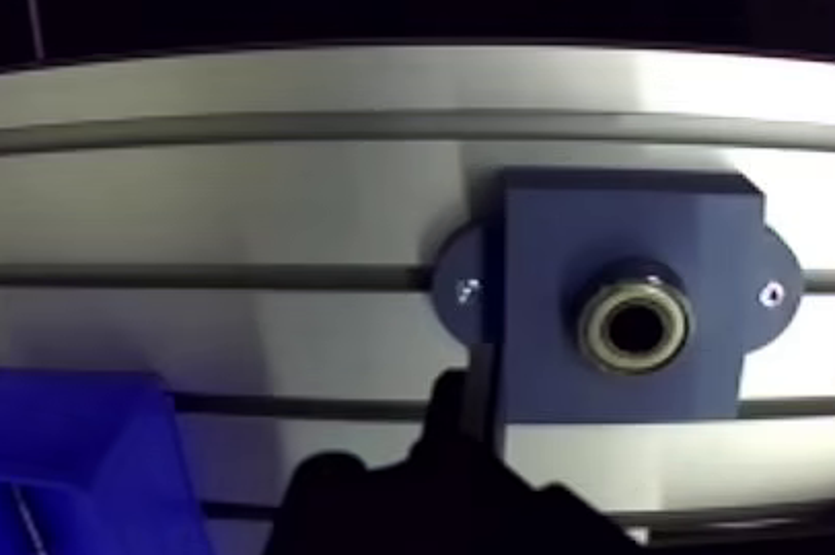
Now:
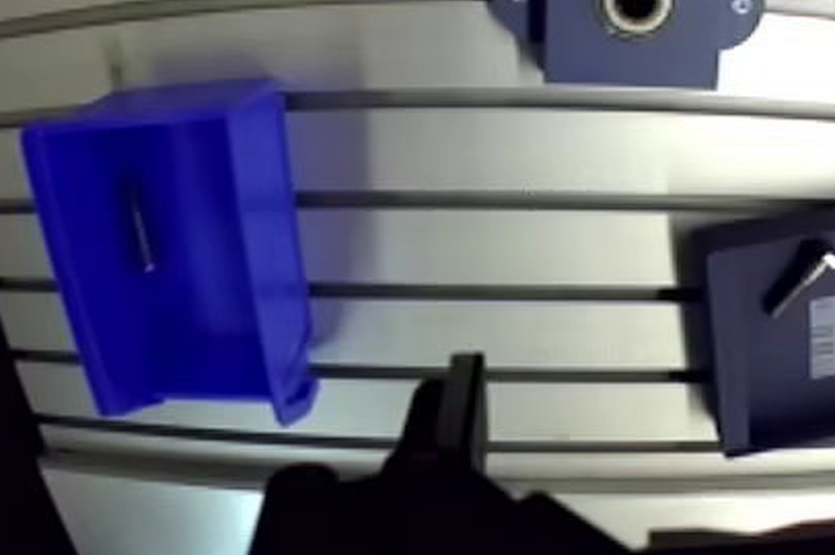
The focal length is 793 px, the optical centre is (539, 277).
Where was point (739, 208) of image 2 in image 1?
[750, 513]
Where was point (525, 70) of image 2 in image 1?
hidden
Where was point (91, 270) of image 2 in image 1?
out of view
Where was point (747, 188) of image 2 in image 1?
[762, 496]
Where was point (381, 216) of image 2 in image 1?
hidden
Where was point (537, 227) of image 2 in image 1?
hidden
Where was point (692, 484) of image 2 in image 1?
out of view
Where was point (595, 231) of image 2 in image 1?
hidden
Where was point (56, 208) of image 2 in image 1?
out of view
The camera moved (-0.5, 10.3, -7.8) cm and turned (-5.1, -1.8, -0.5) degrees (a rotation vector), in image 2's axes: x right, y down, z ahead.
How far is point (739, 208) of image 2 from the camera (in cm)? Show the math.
In image 1: (750, 513)
Lens distortion: too large to triangulate
Depth by eye ≈ 38.3 cm
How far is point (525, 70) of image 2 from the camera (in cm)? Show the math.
In image 1: hidden, so can't triangulate
Depth by eye ≈ 34.6 cm
